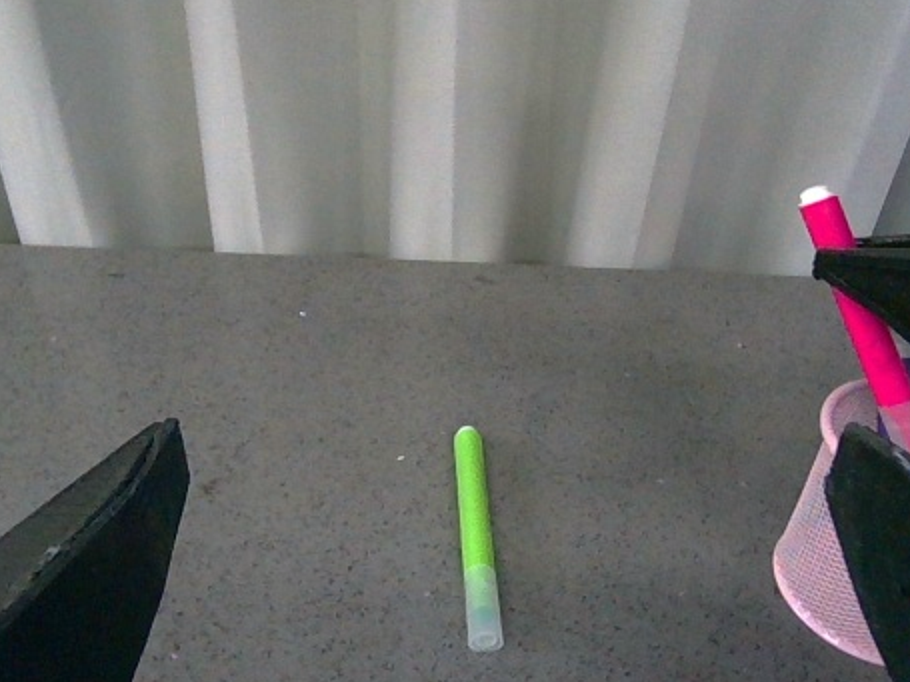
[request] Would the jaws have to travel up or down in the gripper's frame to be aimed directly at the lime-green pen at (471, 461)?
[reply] Down.
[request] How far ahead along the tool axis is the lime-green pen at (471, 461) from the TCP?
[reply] 10 in.
